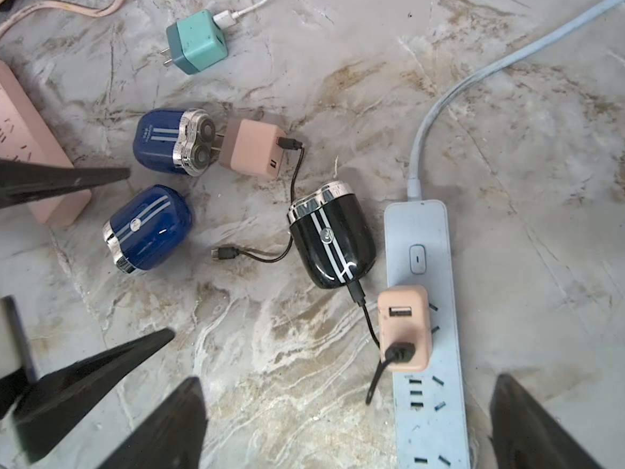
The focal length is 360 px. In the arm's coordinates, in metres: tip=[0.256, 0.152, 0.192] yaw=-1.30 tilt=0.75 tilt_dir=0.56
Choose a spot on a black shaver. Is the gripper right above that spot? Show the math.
Black shaver: pixel (331, 241)
Going straight down, the gripper lands at: (398, 342)
Offset right in the picture ≈ -0.052 m
Offset up in the picture ≈ 0.055 m
Picture right, in the arm's axes = (cos(yaw), sin(yaw)) = (cos(-1.30), sin(-1.30)) = (0.267, -0.964)
Picture up, in the arm's axes = (-sin(yaw), cos(yaw)) = (0.964, 0.267)
Move = offset right · picture right + offset up · picture up = -0.052 · (0.267, -0.964) + 0.055 · (0.964, 0.267) = (0.039, 0.065) m
Goal = tip + move = (0.256, 0.152) + (0.039, 0.065) = (0.295, 0.217) m
Length of the move = √(0.039² + 0.065²) = 0.076 m
Lined up (within 0.02 m)? 0.076 ≥ 0.02, so no
